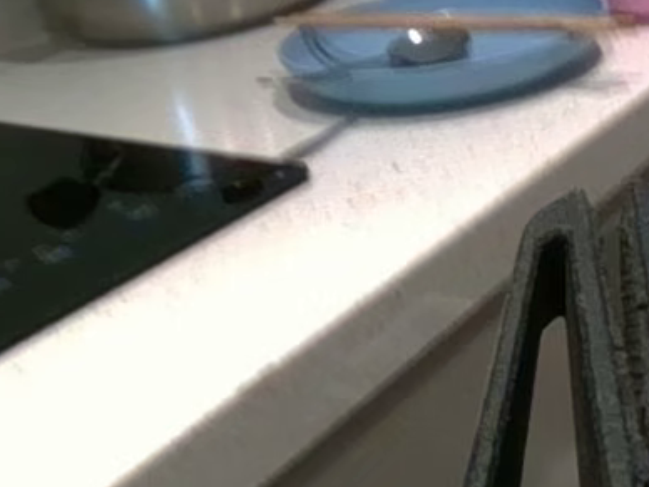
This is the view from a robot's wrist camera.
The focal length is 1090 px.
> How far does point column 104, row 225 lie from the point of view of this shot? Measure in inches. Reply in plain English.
Along the camera's viewing axis, point column 104, row 225 is 20.1 inches out.
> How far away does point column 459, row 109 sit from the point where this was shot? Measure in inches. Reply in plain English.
Seen from the camera, point column 459, row 109 lies at a depth of 23.4 inches.
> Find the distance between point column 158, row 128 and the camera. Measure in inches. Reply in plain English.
Measured from the camera, point column 158, row 128 is 25.5 inches away.
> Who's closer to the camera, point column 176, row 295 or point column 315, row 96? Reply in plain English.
Comparing point column 176, row 295 with point column 315, row 96, the nearer to the camera is point column 176, row 295.
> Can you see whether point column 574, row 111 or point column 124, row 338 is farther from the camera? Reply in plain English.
Between point column 574, row 111 and point column 124, row 338, the more distant from the lens is point column 574, row 111.
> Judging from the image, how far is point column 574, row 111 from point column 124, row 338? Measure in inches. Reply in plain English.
As the crow flies, point column 574, row 111 to point column 124, row 338 is 10.9 inches.
